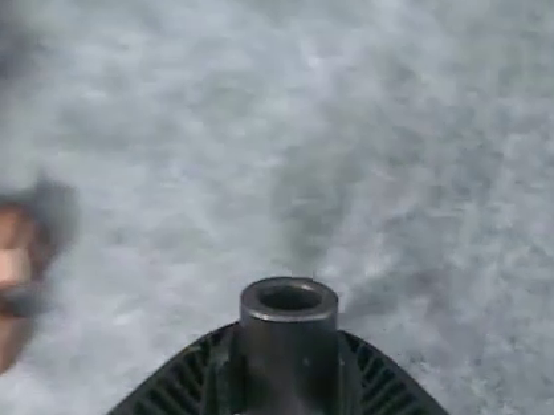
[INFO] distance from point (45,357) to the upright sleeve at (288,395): 0.074 m
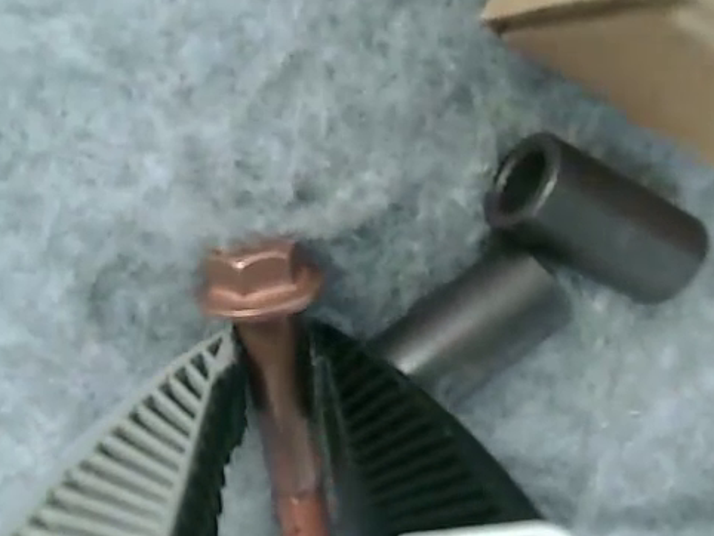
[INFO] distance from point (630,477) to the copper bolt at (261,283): 0.084 m
